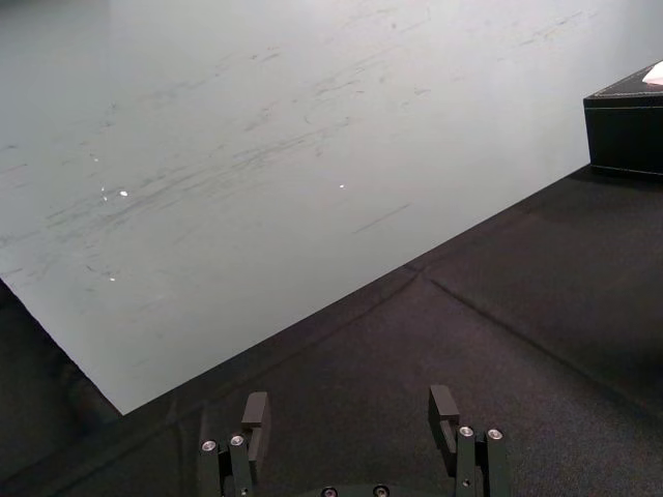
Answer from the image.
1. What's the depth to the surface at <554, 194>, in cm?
56.2 centimeters
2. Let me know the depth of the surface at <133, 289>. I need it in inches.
25.0 inches
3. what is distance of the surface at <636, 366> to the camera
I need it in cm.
27.4 centimeters
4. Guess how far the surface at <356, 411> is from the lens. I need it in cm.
38.3 centimeters
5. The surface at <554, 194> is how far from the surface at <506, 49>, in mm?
307 millimeters
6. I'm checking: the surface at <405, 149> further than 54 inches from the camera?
no
